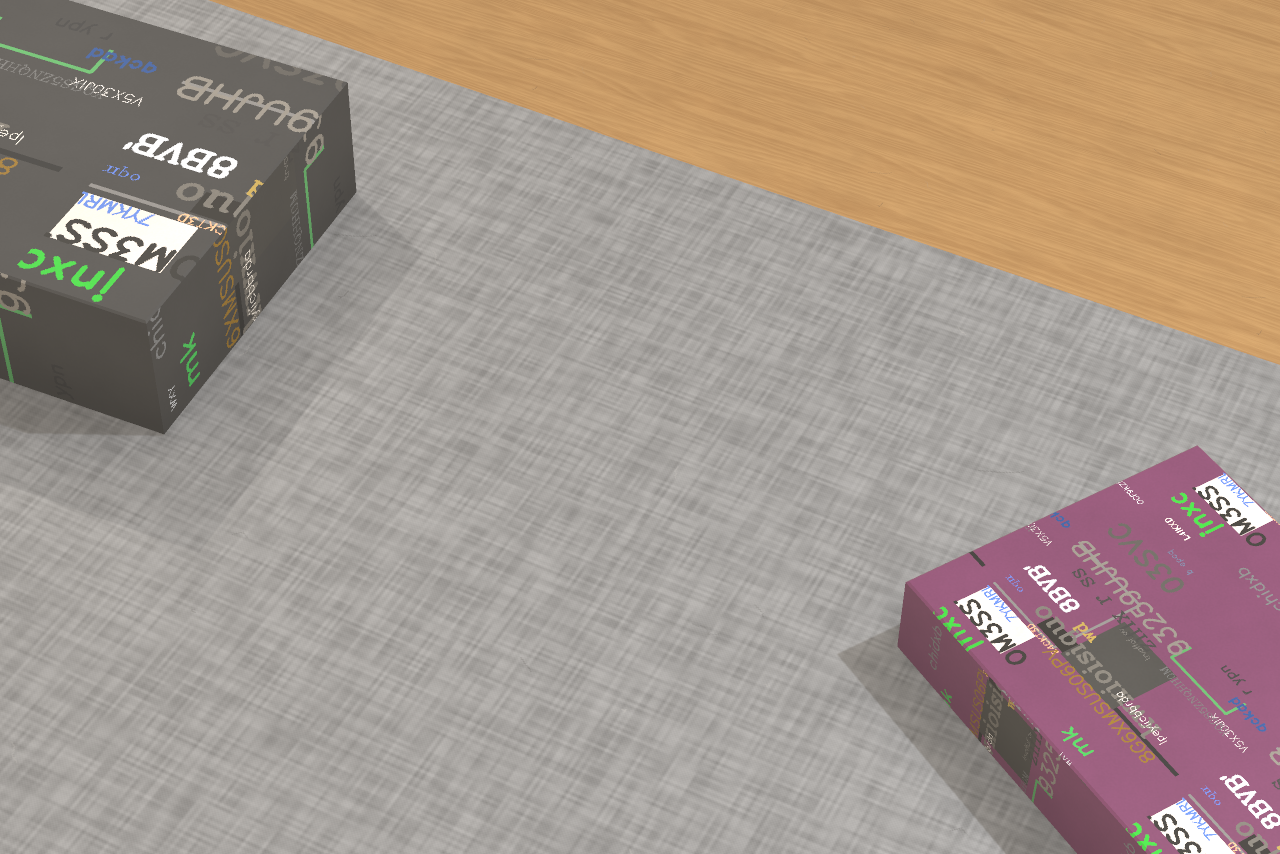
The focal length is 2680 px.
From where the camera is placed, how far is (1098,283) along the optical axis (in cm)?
224.7

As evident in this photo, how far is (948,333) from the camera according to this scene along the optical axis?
1.04m

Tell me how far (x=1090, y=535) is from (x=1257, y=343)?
4.356ft

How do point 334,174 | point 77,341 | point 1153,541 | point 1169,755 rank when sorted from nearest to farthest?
point 1169,755
point 1153,541
point 77,341
point 334,174

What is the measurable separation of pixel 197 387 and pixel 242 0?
1554 mm

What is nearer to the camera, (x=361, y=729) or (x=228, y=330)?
(x=361, y=729)

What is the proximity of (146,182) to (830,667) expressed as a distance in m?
0.32

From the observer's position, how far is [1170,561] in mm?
915

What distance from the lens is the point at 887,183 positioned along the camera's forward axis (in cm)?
233.4

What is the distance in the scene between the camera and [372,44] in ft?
8.07

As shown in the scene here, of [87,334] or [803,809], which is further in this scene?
[87,334]

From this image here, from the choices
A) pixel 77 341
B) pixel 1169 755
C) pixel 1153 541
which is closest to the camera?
pixel 1169 755

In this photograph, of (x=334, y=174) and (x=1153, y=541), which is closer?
(x=1153, y=541)

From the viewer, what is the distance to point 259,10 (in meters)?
2.50

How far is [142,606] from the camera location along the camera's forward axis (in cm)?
94.1

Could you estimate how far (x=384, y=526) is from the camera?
96.9cm

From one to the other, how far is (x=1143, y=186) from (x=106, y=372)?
150.2 cm

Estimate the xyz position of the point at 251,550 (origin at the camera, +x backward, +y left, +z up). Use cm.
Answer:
(-96.0, 13.9, -4.4)

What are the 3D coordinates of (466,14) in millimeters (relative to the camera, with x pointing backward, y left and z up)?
(-2495, 162, 384)

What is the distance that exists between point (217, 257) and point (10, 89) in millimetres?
125

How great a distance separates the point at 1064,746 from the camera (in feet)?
2.82

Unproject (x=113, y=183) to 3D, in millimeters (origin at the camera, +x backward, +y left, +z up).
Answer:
(-1011, 199, 92)

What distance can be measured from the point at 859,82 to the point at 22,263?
153.5cm
